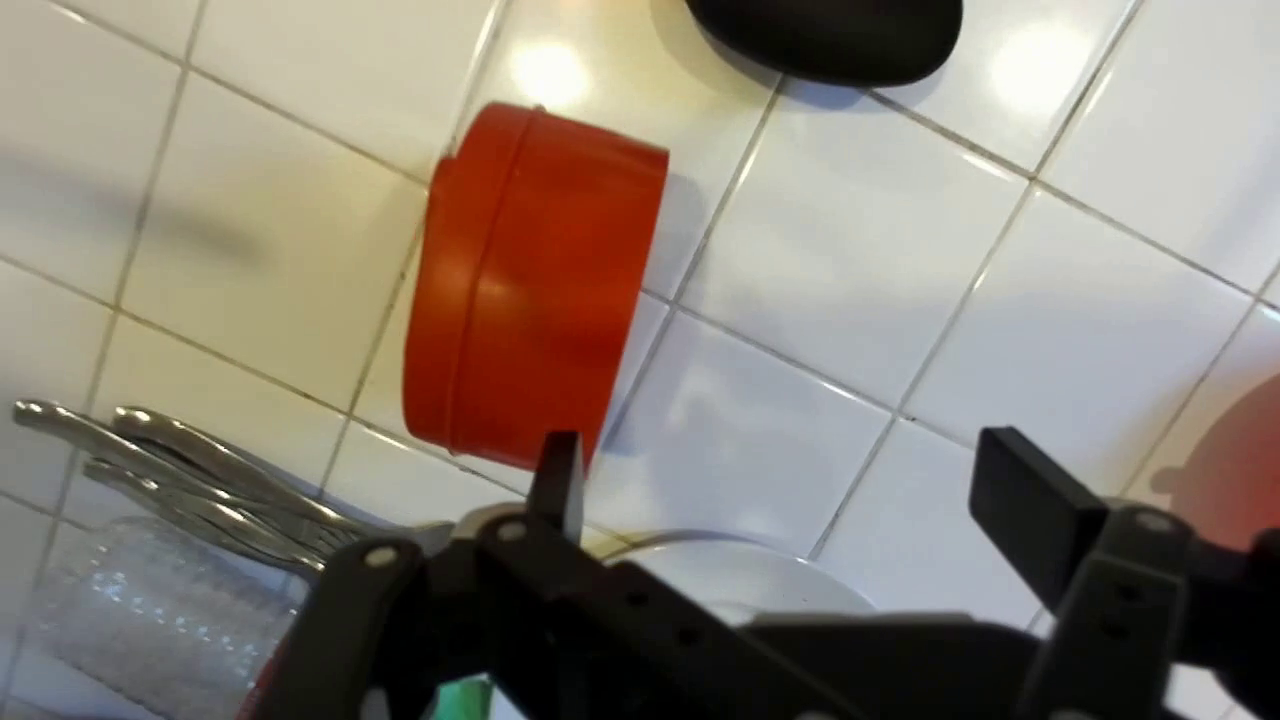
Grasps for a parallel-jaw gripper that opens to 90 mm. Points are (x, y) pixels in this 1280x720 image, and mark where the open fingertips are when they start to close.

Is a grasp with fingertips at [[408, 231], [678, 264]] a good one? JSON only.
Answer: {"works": true}

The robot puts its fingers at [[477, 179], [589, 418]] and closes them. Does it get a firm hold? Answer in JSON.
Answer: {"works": false, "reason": "too_narrow"}

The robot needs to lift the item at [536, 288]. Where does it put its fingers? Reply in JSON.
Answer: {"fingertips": [[405, 274], [673, 311]]}

